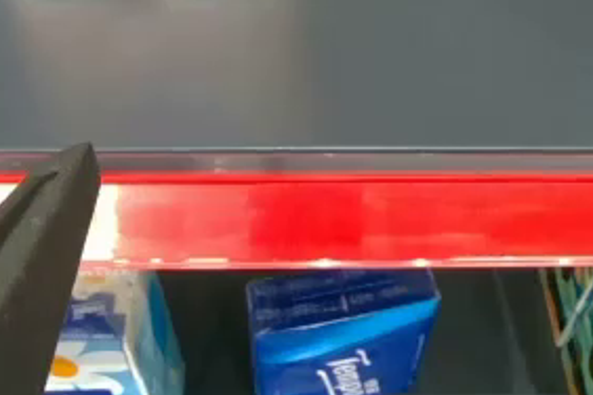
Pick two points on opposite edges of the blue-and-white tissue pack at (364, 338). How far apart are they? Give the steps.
Physical size ~ 14.2 cm
Edges: (254, 349), (428, 333)
Size in pixels = sqrt((428 - 254)**2 + (349 - 333)**2) = 175 px
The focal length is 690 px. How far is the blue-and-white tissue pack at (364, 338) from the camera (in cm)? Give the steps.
Distance = focal length * physical size / size in pixels = 690 * 14.2 / 175 = 56.0 cm
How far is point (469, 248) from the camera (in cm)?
28.2
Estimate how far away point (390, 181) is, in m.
0.268
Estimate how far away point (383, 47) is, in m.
0.310
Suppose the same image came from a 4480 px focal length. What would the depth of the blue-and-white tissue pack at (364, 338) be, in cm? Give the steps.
Distance = focal length * physical size / size in pixels = 4480 * 14.2 / 175 = 363.5 cm
